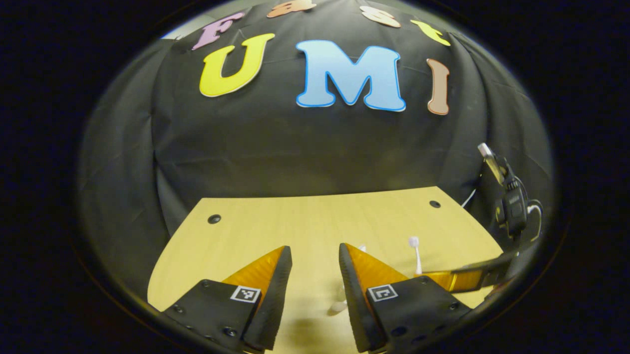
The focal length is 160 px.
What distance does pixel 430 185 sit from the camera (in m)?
0.706

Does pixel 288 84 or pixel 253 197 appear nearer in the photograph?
pixel 288 84

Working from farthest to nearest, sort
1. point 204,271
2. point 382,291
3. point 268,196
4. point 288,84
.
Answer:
point 268,196
point 288,84
point 204,271
point 382,291

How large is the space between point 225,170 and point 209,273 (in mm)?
495

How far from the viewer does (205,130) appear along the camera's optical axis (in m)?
0.535

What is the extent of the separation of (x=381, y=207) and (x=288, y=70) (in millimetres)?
710

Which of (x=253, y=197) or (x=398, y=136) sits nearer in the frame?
(x=398, y=136)

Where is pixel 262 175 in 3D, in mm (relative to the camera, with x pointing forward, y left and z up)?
(651, 223, 9)

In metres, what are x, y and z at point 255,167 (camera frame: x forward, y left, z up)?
(0.632, 0.251, 0.047)

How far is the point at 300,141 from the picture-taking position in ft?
1.930

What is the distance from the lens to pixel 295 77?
18.50 inches

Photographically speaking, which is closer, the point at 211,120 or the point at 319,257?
the point at 319,257

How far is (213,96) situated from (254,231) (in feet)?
2.050

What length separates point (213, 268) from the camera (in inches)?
11.90

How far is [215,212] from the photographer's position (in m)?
0.551

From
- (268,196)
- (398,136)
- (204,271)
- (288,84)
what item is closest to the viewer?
(204,271)

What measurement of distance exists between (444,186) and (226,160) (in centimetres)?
116.3

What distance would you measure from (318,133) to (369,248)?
48.3cm

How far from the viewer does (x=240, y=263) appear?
1.126 feet

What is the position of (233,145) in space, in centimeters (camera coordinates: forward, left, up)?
(58.1, 33.6, 15.0)

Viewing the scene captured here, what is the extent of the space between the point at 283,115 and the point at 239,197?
476mm

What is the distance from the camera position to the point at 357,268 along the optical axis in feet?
0.322

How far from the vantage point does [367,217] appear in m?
0.543
